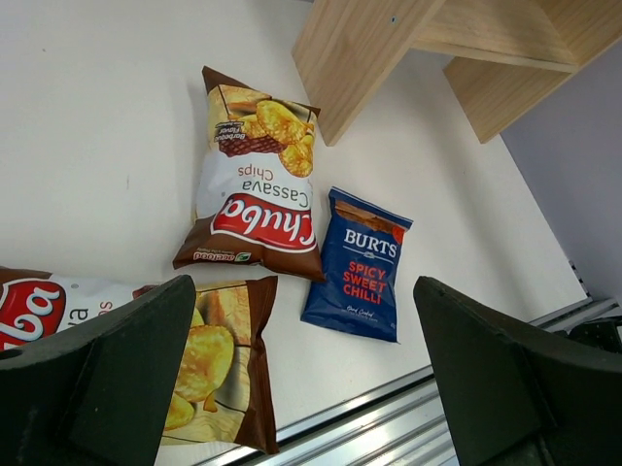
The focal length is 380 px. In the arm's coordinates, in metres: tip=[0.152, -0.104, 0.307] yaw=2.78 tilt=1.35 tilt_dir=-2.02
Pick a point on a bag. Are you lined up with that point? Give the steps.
Bag: pixel (362, 249)
Spot straight below the gripper: (208, 360)
Gap right in the picture ~ 0.194 m
Gap up in the picture ~ 0.166 m
Picture right, in the arm's axes = (cos(yaw), sin(yaw)) = (cos(2.78), sin(2.78)) = (-0.935, 0.354)
Picture up, in the arm's axes = (-sin(yaw), cos(yaw)) = (-0.354, -0.935)
Move = gap right * picture right + gap up * picture up = 0.194 * (-0.935, 0.354) + 0.166 * (-0.354, -0.935) = (-0.240, -0.087) m
Goal = tip + move = (0.152, -0.104) + (-0.240, -0.087) = (-0.088, -0.191) m
Length of the move = sqrt((-0.240)**2 + (-0.087)**2) = 0.255 m
Lined up (within 0.02 m)? 0.255 >= 0.02, so no
